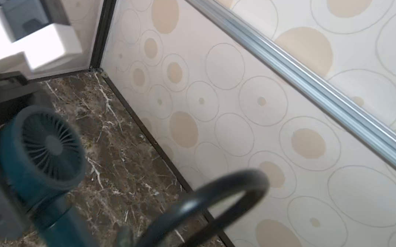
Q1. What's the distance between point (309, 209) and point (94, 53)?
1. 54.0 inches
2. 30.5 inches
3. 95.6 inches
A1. 2.

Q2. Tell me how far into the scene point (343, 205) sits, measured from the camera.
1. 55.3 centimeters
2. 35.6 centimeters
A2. 1.

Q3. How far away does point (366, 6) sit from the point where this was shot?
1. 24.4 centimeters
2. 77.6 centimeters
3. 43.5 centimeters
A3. 3.

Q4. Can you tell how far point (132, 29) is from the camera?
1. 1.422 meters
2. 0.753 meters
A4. 2.

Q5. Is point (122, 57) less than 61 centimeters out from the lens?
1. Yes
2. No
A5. 2.

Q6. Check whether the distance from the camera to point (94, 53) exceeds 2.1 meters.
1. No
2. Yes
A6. 1.

